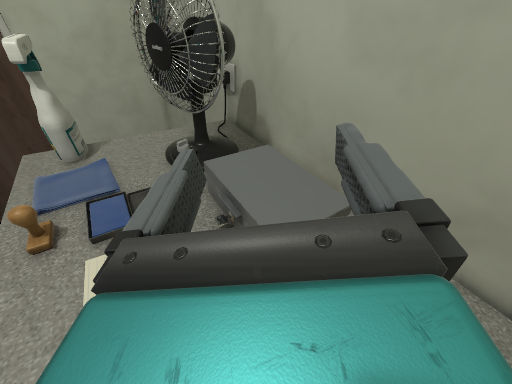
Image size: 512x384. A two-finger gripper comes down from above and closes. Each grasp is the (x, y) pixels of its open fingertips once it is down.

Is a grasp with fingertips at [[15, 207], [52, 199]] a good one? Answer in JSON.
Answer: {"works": false, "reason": "misses"}

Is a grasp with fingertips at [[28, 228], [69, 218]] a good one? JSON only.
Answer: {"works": false, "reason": "finger_hits_object"}

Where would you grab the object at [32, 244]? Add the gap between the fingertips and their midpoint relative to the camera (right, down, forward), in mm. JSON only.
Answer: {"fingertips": [[7, 227], [49, 216]], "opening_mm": 51, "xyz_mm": [-364, 48, 346]}

